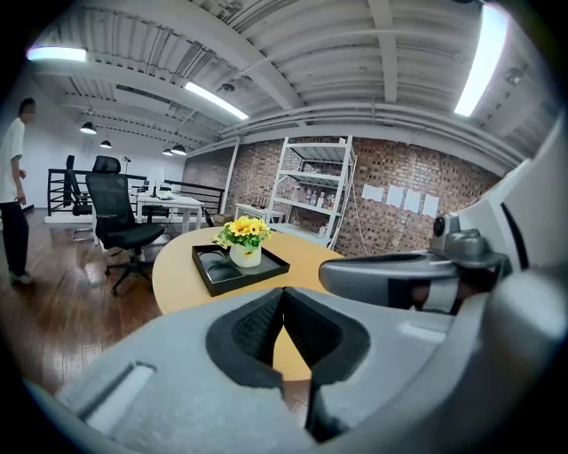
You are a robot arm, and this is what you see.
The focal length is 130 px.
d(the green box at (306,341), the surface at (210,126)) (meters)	not visible
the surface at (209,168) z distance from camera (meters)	4.48
